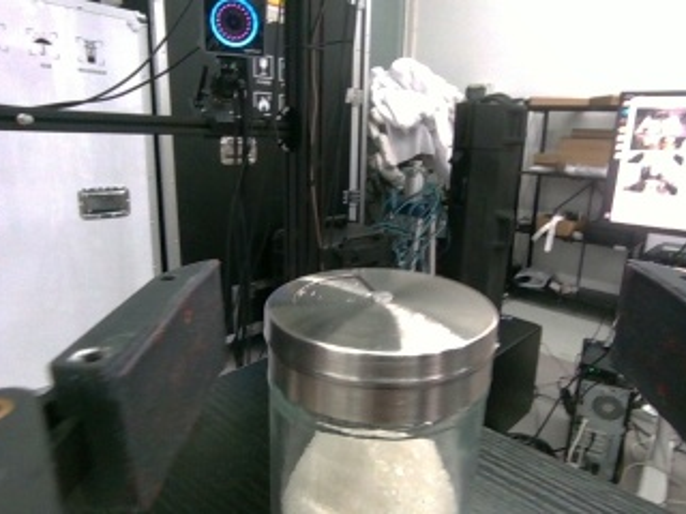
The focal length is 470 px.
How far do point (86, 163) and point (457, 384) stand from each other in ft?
5.786

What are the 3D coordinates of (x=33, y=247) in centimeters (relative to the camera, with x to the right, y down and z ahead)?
(-97.0, -3.0, 152.6)

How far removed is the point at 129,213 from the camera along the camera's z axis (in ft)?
5.568

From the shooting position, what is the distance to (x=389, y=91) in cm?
257.5

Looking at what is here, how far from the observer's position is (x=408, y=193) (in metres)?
2.283

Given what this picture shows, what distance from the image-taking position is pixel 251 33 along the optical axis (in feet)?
3.182

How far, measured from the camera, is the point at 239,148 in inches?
74.25

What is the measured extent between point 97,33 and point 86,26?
0.107 ft

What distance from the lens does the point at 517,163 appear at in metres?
2.211

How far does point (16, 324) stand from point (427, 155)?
2000mm

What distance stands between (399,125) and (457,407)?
8.430ft

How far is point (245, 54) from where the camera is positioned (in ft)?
3.222

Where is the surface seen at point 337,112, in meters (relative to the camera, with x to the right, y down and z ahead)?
(-0.022, -0.708, 2.282)

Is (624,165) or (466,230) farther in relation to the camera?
(466,230)

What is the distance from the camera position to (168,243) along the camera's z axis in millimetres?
1788

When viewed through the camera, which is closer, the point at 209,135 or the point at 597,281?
the point at 209,135

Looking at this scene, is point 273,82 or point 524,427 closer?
point 524,427
